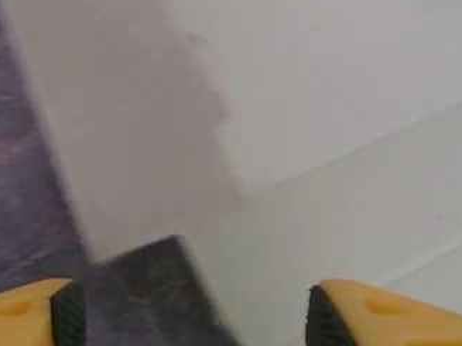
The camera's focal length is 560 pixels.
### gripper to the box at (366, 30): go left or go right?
Right, as far as I can tell.

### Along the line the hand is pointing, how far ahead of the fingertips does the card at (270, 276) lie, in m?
Something like 0.049 m.

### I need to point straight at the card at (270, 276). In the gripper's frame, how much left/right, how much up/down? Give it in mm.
It's 21 mm right and 39 mm down in the gripper's frame.

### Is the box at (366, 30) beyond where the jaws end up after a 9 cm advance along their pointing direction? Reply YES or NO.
YES

